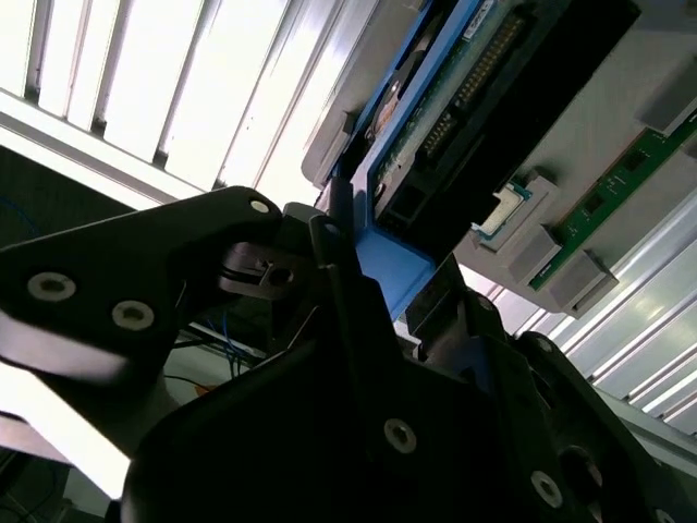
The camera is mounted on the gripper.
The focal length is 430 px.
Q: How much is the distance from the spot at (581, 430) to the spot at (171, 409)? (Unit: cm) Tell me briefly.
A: About 8.7cm apart.
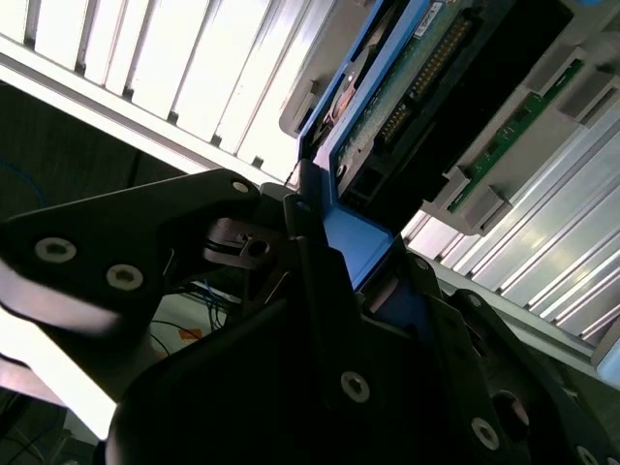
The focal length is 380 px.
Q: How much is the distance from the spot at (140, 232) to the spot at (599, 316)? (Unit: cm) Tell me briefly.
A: About 47.8cm apart.
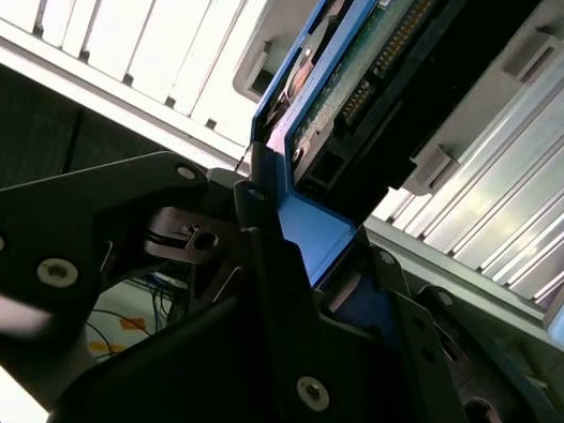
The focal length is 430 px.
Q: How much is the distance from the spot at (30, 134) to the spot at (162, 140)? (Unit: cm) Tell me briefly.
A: About 108.0cm apart.
